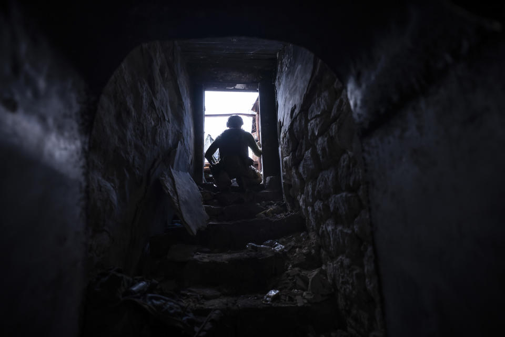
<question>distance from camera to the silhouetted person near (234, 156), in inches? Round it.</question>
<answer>134 in.</answer>
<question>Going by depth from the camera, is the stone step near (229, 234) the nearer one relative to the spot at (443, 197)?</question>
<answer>No.</answer>
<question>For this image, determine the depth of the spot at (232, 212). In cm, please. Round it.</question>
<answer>264 cm.</answer>
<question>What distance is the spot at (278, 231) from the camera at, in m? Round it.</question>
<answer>2.22 m.</answer>
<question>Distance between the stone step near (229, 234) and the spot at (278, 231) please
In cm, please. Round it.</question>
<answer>37 cm.</answer>
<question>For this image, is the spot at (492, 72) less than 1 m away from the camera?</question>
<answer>Yes.</answer>
